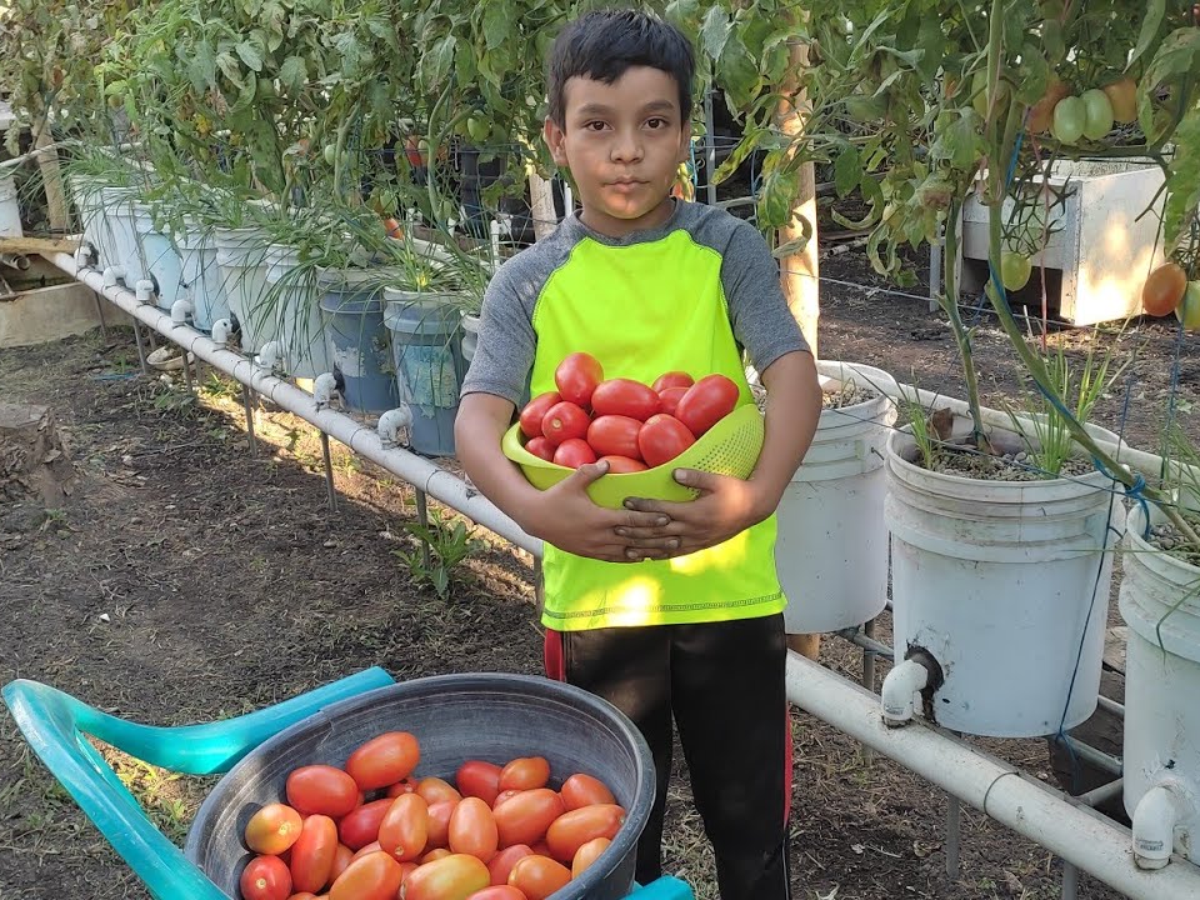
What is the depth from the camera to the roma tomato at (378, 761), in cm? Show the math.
Edge pixels: (346, 772), (417, 739)
True span across the line of sight ≈ 7.7 cm
Span in pixels = √((417 − 346)² + (772 − 739)²) = 78 px
Focal length ≈ 1330 px
Distance from the camera = focal length × true span / span in pixels = 1330 × 7.7 / 78 = 131.3 cm
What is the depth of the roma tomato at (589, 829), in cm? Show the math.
Edge pixels: (547, 850), (623, 808)
True span across the line of sight ≈ 7.7 cm
Span in pixels = √((623 − 547)² + (850 − 808)²) = 87 px
Distance from the camera = focal length × true span / span in pixels = 1330 × 7.7 / 87 = 117.7 cm
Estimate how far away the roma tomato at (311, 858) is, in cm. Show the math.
Edge pixels: (316, 814), (310, 893)
True span across the line of sight ≈ 7.2 cm
Span in pixels = √((316 − 310)² + (893 − 814)²) = 79 px
Distance from the camera = focal length × true span / span in pixels = 1330 × 7.2 / 79 = 121.2 cm
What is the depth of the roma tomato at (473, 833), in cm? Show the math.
Edge pixels: (472, 796), (472, 856)
True span across the line of sight ≈ 5.5 cm
Span in pixels = 856 − 796 = 60 px
Distance from the camera = focal length × true span / span in pixels = 1330 × 5.5 / 60 = 121.9 cm
